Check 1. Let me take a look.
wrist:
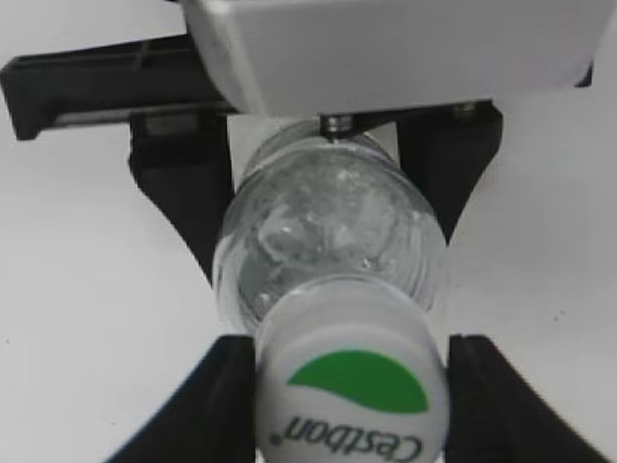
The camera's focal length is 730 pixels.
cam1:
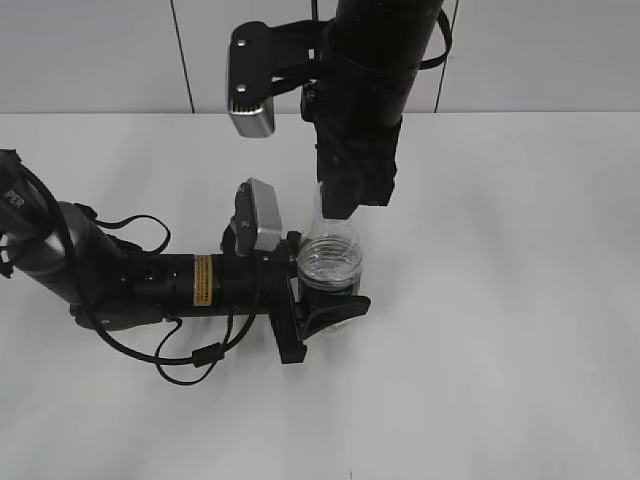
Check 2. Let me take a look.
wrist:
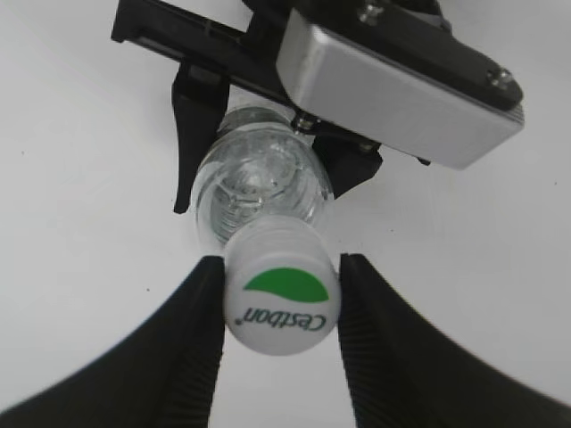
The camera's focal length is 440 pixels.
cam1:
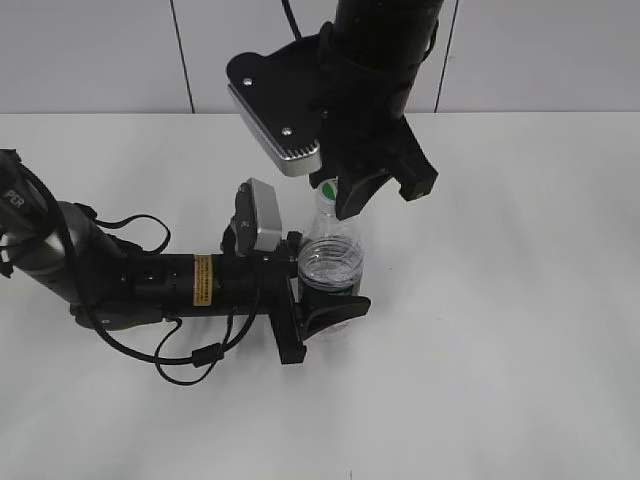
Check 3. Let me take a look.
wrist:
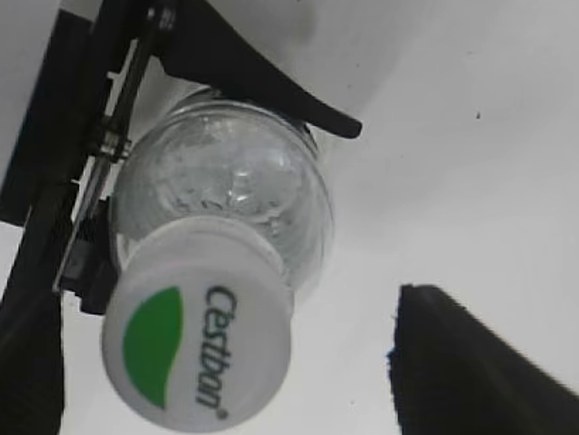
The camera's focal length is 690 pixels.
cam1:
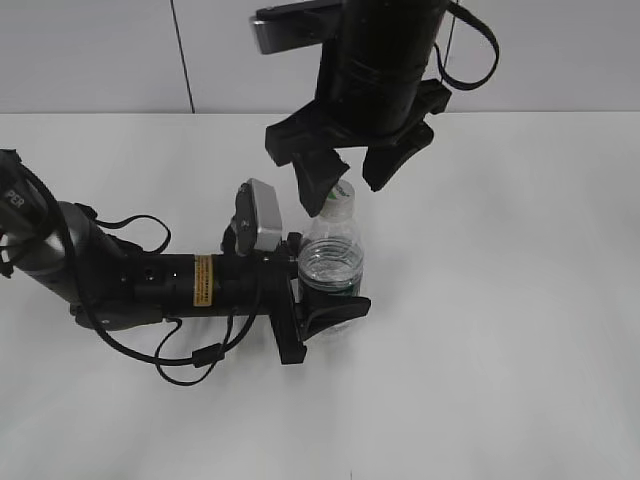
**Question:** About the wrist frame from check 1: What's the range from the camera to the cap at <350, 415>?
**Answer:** The depth is 4.3 inches.

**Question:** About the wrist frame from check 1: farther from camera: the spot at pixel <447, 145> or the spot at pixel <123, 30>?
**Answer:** I think the spot at pixel <123, 30>.

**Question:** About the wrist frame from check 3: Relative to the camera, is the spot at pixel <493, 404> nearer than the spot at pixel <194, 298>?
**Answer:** yes

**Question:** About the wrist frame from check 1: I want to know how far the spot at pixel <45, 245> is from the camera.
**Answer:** Estimated at 10.9 inches.

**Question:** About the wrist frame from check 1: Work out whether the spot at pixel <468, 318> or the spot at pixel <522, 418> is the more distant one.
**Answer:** the spot at pixel <468, 318>

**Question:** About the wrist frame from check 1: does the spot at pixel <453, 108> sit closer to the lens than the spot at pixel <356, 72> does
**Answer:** no

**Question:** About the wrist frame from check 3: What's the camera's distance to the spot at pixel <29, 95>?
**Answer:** I'd say 5.0 inches.

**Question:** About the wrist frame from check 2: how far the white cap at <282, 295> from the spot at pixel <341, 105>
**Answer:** Somewhere around 2.1 inches.

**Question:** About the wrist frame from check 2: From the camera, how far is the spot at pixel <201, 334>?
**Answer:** About 3.6 inches from the camera.

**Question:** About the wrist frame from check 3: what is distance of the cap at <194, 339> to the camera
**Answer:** 4.4 inches from the camera.

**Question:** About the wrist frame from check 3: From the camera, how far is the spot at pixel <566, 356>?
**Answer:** 11.8 inches.

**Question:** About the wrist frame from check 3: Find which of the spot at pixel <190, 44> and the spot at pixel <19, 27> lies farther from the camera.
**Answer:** The spot at pixel <190, 44>, it's more distant.

